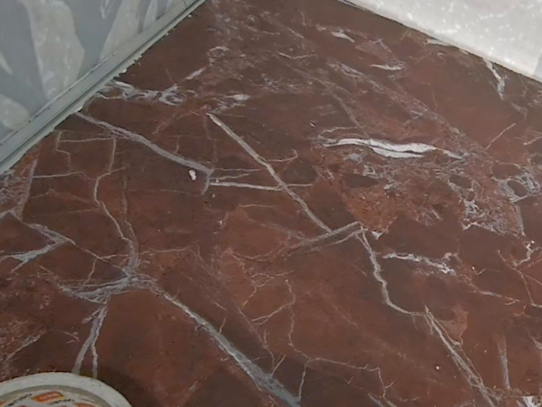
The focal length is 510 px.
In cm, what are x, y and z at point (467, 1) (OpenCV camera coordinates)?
(21.9, -21.5, 54.7)

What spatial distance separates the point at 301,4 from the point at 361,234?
0.285 m

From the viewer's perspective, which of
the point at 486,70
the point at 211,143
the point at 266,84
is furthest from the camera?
the point at 486,70

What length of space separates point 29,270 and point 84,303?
0.038 metres

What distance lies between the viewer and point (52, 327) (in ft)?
1.099

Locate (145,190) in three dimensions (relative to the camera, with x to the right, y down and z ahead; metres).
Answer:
(-0.078, -0.008, 0.398)

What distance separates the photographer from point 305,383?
1.022 feet

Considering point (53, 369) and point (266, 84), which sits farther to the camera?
point (266, 84)

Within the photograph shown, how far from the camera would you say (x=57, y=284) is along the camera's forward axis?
352 mm

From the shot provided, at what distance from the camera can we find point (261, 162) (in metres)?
0.420

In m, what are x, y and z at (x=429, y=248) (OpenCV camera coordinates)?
(0.119, 0.032, 0.372)

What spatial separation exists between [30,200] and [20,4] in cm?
15.6

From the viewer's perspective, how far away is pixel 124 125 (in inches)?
17.17

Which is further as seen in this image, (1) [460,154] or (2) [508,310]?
(1) [460,154]

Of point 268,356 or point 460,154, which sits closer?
point 268,356

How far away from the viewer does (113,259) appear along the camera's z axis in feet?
1.191

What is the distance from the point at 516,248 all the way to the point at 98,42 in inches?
16.36

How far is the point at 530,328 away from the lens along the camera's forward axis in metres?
0.331

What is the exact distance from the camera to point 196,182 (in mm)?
405

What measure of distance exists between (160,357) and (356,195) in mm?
172

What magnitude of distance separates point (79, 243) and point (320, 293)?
0.148m

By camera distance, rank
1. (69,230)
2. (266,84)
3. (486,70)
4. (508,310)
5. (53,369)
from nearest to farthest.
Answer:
(53,369), (508,310), (69,230), (266,84), (486,70)

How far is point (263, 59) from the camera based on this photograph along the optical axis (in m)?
0.499
